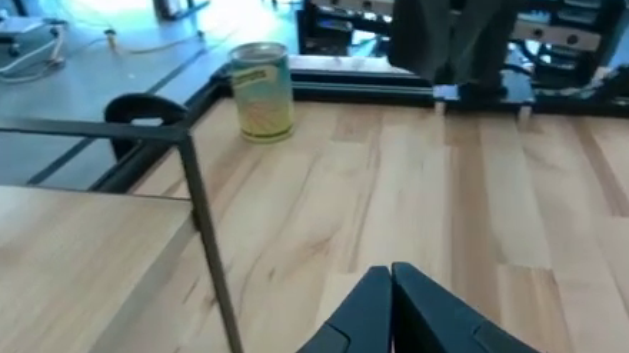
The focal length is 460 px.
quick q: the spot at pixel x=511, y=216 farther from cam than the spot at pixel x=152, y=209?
yes
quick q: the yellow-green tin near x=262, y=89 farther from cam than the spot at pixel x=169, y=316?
yes
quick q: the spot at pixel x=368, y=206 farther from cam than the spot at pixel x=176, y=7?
no
